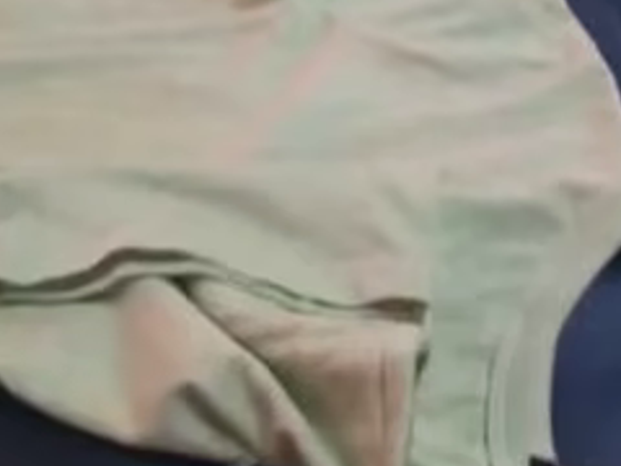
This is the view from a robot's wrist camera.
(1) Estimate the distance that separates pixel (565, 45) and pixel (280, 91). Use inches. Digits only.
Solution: 5.6
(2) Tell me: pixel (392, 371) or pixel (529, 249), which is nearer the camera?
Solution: pixel (392, 371)
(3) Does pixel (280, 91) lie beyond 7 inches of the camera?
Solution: Yes
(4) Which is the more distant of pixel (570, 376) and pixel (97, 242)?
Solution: pixel (97, 242)
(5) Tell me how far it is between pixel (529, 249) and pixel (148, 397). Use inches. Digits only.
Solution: 5.7
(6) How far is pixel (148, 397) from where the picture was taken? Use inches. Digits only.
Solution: 10.5
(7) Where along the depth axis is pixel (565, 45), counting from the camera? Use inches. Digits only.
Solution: 16.5
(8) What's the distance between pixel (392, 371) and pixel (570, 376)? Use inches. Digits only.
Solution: 2.4
